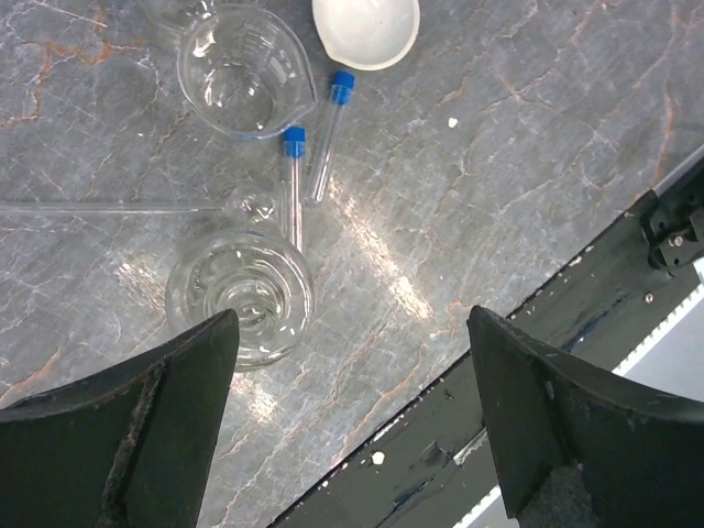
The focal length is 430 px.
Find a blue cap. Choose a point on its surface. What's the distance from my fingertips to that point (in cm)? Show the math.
Where the fingertips would meet: pixel (353, 319), depth ≈ 14.9 cm
Blue cap: pixel (294, 136), depth ≈ 25.9 cm
Ahead = object depth − fingertip depth = 25.9 − 14.9 = 11.0 cm
Right of the fingertips ≈ -3.7 cm
Down from the fingertips ≈ -9.6 cm
Straight-line distance = √(ahead² + right² + down²) = √(11.0² + (-3.7)² + (-9.6)²) = 15.1 cm
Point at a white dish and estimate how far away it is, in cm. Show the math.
Location: (365, 33)
Edges: (319, 35), (416, 35)
Span in pixels = 416 − 319 = 97 px
True span ≈ 5.9 cm
Distance from the camera = focal length × true span / span in pixels = 430 × 5.9 / 97 = 26.2 cm
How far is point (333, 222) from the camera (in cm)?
28.5
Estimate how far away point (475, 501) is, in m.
0.355
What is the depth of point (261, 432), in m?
0.291
